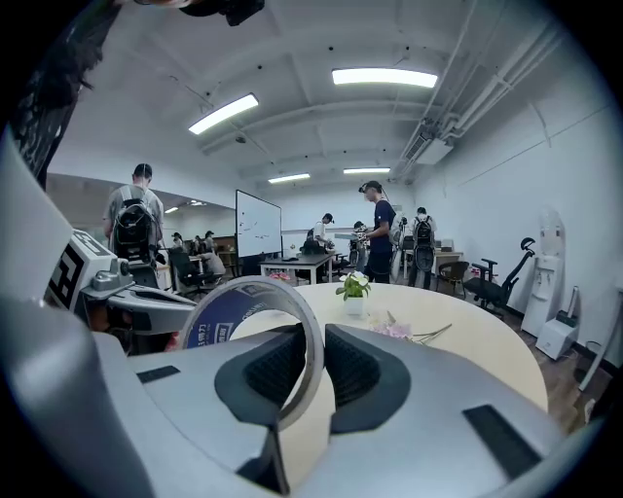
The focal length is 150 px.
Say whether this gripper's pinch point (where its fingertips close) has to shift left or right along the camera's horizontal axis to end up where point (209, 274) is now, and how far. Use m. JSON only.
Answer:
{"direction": "left", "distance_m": 2.175}

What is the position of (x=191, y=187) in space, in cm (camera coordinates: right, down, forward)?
(-300.9, -159.6, 281.0)

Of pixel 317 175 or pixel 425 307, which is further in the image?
pixel 317 175

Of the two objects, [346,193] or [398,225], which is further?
[346,193]

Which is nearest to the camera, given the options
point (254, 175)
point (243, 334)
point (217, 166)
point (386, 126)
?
point (243, 334)

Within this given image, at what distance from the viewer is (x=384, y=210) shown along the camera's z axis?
1.602m

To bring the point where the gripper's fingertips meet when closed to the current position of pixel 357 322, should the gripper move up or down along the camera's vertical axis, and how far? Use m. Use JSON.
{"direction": "down", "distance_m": 0.175}

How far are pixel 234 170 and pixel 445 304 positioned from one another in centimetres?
559.4

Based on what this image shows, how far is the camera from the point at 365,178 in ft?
15.621

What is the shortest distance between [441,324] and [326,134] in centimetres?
401.7

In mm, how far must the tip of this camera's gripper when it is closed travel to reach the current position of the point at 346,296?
411

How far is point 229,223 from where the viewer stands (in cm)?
493.9

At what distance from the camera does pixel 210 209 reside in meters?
5.035

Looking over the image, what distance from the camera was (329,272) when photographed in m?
2.929

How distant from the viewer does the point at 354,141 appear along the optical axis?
10.425 ft

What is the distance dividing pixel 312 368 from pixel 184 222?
801.4cm

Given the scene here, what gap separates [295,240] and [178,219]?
18.858 feet

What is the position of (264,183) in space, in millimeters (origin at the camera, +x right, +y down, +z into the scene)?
(-1966, -2701, 5281)

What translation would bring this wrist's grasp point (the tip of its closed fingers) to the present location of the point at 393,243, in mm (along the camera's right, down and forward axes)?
(915, -156, 1477)

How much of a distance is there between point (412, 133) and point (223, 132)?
439.5 cm

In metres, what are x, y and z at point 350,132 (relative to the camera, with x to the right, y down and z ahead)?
(0.849, -2.828, 2.871)

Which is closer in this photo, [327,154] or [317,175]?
[327,154]

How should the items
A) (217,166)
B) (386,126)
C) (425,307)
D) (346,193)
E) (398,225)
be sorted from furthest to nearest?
(346,193), (217,166), (386,126), (398,225), (425,307)

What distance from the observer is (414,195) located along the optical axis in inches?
178.78

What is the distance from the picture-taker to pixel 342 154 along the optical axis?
3756 mm

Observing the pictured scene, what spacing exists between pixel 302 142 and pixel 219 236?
435.0cm

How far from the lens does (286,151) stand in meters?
3.537
